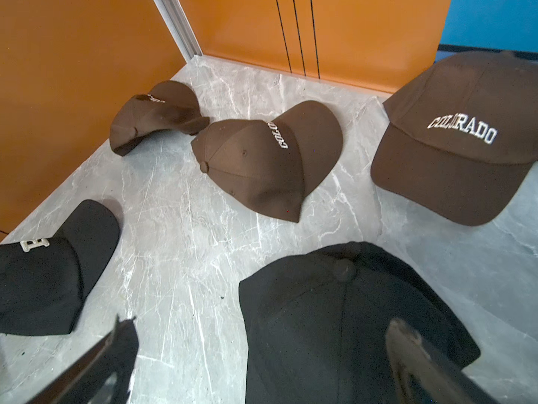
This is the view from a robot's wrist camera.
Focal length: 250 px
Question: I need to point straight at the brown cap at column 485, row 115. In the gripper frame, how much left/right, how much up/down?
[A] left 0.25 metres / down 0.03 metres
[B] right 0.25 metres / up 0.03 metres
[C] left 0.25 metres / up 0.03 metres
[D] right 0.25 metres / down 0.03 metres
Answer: [B]

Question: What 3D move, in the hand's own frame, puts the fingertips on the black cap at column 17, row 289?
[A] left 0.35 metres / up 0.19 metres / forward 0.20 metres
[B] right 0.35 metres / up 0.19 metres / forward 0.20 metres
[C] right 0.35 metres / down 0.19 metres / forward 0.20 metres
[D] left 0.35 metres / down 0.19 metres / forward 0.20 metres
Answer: [D]

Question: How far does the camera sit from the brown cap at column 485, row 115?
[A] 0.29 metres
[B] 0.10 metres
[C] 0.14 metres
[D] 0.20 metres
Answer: [A]

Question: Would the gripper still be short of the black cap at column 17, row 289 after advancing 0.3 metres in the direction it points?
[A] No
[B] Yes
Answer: [A]

